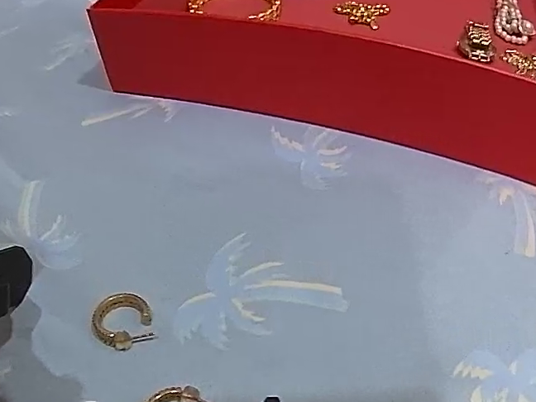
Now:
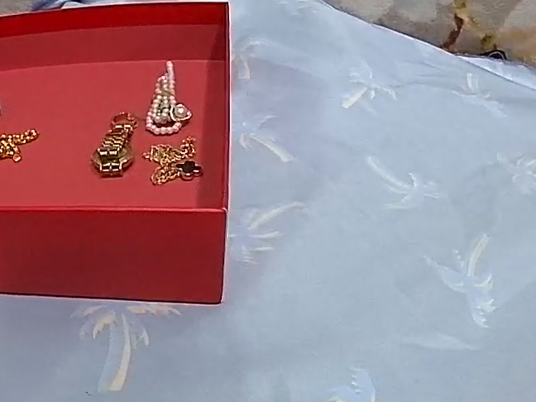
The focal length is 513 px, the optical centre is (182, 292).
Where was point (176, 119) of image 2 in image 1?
[524, 32]
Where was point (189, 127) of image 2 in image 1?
[535, 43]
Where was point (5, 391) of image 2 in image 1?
[427, 233]
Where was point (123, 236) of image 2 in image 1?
out of view
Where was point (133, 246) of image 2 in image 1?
out of view
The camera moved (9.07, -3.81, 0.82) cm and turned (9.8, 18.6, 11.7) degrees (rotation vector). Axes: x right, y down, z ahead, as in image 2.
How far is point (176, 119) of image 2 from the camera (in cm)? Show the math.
Same point in image 1: (524, 32)
Lens distortion: too large to triangulate
Depth: about 29.3 cm
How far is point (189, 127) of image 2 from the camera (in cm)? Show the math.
Same point in image 1: (535, 43)
Lens distortion: too large to triangulate
Depth: about 29.7 cm
